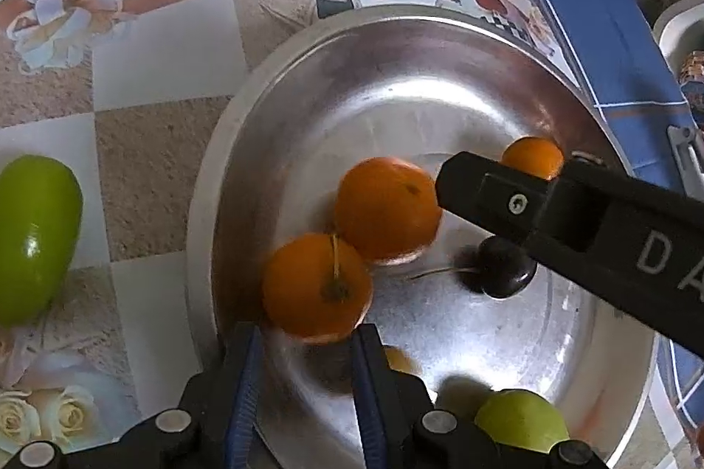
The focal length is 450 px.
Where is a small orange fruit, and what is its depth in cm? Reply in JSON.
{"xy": [319, 290], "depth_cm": 13.8}
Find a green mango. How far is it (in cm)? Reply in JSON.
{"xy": [32, 211], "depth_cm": 12.1}
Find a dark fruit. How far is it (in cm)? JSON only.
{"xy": [503, 268], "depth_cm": 17.5}
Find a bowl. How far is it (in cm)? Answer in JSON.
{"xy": [421, 84], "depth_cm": 20.3}
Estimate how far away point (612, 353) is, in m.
0.19
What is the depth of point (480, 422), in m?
0.16
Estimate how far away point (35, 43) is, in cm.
16.4
